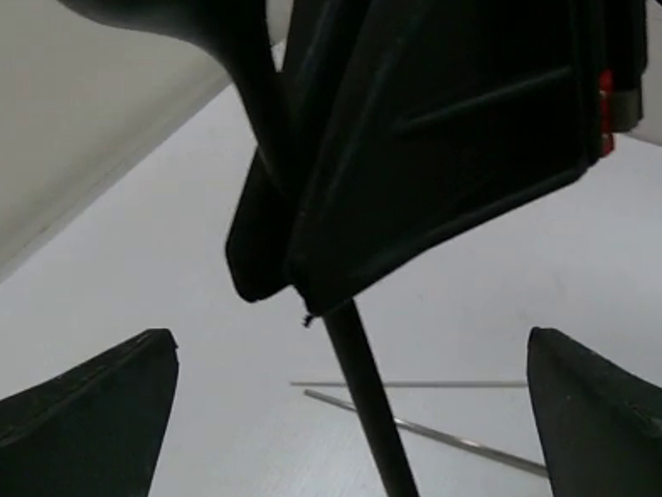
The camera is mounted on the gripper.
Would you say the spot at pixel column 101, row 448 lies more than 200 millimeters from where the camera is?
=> No
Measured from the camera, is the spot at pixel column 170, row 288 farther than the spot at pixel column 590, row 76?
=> Yes
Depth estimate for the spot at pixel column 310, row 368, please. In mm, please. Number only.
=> 551
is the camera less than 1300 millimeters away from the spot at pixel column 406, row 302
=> Yes
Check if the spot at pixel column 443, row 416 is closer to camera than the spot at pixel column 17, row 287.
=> Yes
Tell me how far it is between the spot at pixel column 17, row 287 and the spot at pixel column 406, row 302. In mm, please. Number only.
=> 353
